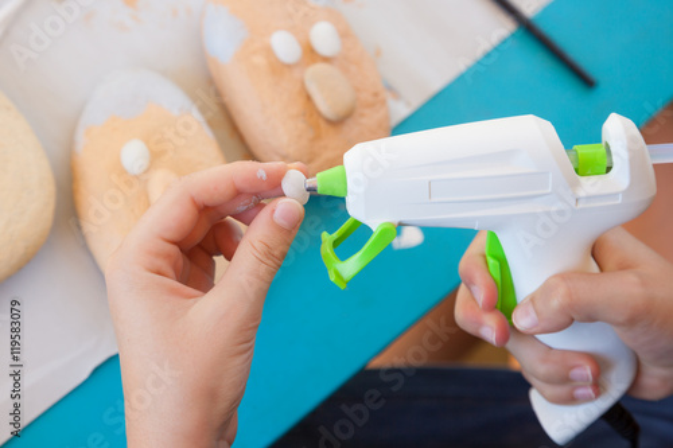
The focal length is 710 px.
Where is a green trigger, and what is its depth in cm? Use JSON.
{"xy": [501, 275], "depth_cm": 37.0}
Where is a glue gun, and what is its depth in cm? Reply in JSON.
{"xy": [516, 217], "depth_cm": 31.6}
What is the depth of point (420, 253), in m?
0.48
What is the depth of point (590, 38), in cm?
52.7
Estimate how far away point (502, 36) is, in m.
0.53
